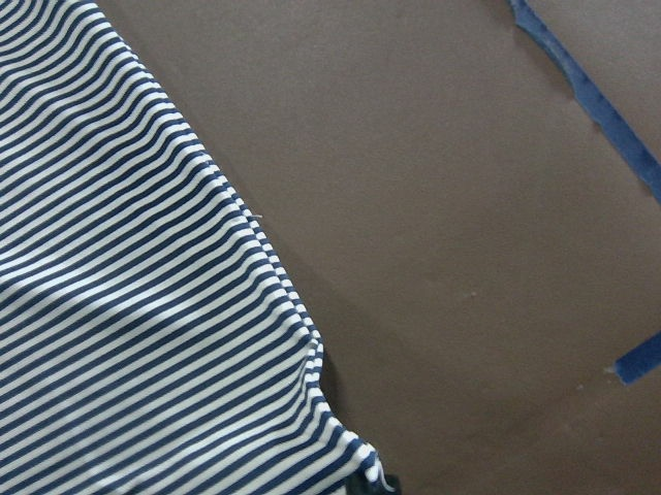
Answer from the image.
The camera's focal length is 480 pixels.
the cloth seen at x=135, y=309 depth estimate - 20.9 cm
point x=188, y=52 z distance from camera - 22.6 cm
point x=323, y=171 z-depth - 21.1 cm
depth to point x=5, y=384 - 21.0 cm
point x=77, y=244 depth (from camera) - 21.8 cm
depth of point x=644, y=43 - 20.1 cm
